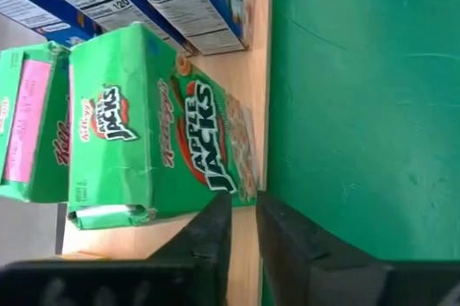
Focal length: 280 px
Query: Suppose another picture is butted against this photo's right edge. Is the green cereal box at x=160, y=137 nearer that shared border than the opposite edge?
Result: no
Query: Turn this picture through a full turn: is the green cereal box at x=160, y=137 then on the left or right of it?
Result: left
